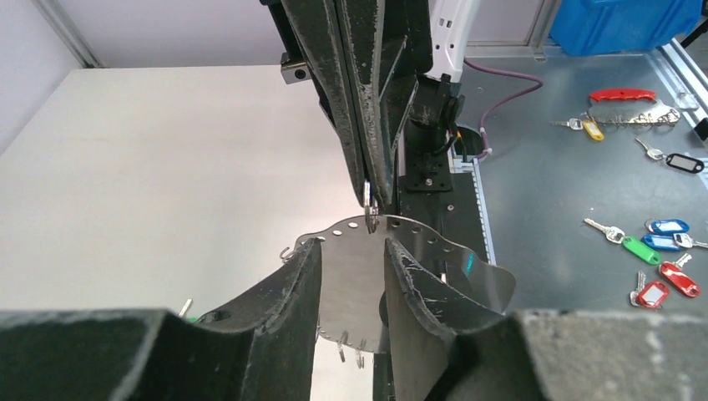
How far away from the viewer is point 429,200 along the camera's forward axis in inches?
21.64

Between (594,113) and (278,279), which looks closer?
(278,279)

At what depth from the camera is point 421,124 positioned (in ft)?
1.781

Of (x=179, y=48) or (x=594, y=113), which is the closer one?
(x=594, y=113)

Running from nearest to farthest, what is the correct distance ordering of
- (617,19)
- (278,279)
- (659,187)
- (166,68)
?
(278,279) < (659,187) < (617,19) < (166,68)

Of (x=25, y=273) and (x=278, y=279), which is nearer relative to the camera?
(x=278, y=279)

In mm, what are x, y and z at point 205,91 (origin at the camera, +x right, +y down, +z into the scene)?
(-310, -228, 738)

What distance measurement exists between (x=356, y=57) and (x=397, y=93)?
0.164ft

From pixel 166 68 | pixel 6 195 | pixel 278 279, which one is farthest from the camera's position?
pixel 166 68

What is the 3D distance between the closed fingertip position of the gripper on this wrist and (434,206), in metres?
0.413

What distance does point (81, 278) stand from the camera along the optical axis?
1.676 feet

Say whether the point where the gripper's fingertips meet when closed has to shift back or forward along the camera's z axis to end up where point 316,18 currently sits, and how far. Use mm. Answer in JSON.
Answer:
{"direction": "back", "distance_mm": 20}

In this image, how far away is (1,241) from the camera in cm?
55.5

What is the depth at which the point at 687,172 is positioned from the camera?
1.816 feet

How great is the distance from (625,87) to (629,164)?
203 mm

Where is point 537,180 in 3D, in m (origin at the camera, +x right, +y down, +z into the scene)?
(0.285, -0.033, 0.561)

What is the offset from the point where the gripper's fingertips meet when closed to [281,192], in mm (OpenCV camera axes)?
(-118, -33, 432)

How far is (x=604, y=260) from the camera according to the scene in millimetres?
479

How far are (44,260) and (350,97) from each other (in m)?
0.624

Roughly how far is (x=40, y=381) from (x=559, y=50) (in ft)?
3.012

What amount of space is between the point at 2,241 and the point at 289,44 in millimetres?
652

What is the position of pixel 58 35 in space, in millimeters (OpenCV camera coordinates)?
(-650, -364, 778)

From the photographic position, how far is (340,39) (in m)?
0.129

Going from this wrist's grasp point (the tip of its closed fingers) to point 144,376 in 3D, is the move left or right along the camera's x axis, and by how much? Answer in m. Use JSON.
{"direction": "left", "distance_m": 0.017}

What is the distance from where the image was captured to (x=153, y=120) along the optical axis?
69.5cm

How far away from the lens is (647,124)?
2.016 ft
